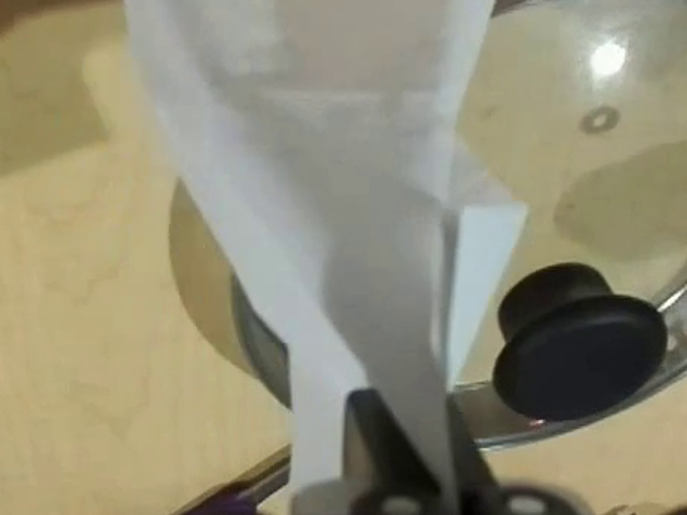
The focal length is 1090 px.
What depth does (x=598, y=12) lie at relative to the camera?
358 mm

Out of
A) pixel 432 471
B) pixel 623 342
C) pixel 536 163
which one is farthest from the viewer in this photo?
pixel 536 163

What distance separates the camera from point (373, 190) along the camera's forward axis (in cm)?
16.9

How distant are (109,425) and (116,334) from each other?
0.054 m

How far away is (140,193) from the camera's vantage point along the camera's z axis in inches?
14.45

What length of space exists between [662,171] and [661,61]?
4.9cm

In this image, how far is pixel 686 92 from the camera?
1.280ft

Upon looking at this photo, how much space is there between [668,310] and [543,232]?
0.074 metres

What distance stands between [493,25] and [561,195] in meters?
0.083

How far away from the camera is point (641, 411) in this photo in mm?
514

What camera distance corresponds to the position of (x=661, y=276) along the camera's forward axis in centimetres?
45.1

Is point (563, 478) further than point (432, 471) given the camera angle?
Yes

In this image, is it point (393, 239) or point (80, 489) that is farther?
point (80, 489)

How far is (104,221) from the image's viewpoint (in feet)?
1.221

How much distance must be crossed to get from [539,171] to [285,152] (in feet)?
0.787

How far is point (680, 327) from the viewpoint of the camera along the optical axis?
0.454 m

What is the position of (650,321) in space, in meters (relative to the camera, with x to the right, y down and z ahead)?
(0.091, 0.020, 0.340)

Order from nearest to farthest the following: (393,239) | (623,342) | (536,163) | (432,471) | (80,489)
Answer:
(432,471) → (393,239) → (623,342) → (536,163) → (80,489)

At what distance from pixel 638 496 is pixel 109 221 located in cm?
32.5

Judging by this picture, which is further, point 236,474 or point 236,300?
point 236,474

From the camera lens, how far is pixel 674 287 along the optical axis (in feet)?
1.496

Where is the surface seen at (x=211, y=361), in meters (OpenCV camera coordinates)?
(-0.053, 0.042, 0.431)

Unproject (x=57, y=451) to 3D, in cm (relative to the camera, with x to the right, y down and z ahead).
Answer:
(-12.2, 8.2, 44.7)
